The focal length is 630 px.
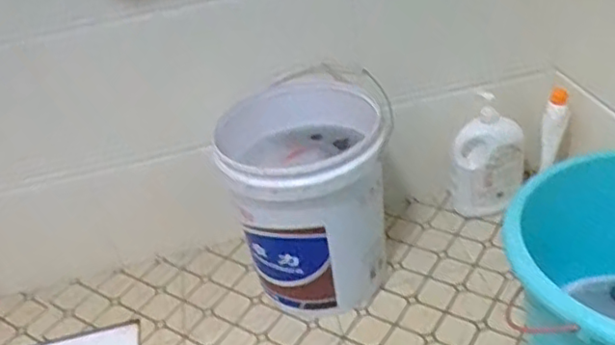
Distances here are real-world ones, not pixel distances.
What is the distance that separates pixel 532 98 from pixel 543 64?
7.9cm

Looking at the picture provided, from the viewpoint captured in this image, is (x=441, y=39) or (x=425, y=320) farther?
(x=441, y=39)

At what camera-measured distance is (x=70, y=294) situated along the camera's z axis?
4.617 feet

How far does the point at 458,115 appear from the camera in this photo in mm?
1408

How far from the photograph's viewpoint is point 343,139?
119.0 cm

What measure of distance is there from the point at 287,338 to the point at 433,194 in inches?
19.50

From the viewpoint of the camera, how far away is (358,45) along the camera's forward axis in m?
1.294

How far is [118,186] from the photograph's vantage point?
1.468 meters

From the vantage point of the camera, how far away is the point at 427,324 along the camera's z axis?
1180mm

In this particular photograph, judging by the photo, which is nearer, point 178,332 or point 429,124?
point 178,332

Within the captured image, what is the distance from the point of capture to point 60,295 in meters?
1.415

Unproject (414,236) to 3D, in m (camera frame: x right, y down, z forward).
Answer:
(0.236, 0.142, 1.393)

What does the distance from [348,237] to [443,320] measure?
0.250 m

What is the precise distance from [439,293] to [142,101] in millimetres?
707

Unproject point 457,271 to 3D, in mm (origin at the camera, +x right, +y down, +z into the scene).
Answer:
(305, 201, 1278)

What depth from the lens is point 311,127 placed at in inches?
48.59

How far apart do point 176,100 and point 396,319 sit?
0.646m

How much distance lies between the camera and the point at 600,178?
36.28 inches

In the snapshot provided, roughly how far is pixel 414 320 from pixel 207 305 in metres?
0.429

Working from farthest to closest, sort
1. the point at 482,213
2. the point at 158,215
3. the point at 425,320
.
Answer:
1. the point at 158,215
2. the point at 482,213
3. the point at 425,320

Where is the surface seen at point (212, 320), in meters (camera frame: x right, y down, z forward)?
(-0.194, 0.302, 1.281)

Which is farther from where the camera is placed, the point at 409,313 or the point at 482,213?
the point at 482,213

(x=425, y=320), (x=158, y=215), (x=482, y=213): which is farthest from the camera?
(x=158, y=215)
